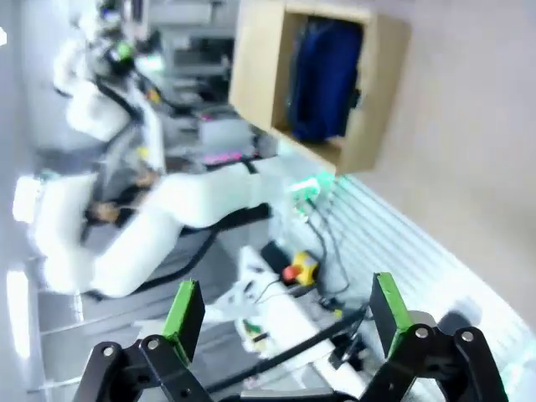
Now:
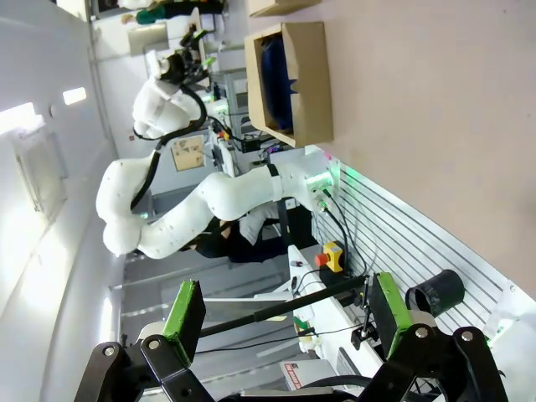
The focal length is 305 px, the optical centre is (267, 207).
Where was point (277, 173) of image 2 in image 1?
[256, 175]
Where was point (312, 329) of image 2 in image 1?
[267, 334]
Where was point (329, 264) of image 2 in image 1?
[300, 277]
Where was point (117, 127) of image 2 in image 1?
[33, 77]
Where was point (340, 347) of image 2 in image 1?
[310, 362]
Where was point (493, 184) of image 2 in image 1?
out of view
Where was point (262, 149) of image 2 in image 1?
[197, 117]
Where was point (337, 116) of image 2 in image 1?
[391, 145]
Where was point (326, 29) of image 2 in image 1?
[410, 34]
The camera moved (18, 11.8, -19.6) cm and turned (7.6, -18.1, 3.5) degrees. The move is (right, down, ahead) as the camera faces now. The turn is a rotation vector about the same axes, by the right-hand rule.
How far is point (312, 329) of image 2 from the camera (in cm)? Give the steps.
Same point in image 1: (267, 334)
Lens distortion: too large to triangulate
Depth by eye ≈ 118.3 cm
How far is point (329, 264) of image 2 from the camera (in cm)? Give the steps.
Same point in image 1: (300, 277)
Lens distortion: small
Corrected for the turn = (300, 277) rotated by (-7.6, 18.1, -3.5) degrees = (415, 325)
Disparity in x = 415 - 329 = 86 px
Pixels from centre = 415 - 267 = 148 px
Depth = (focal length × move right - pixels from centre × move ahead) / disparity = (305 × 18 - 148 × (-19.6)) / 86 = (5490 - (-2900.8)) / 86 = 8390.8 / 86 = 97.6 cm
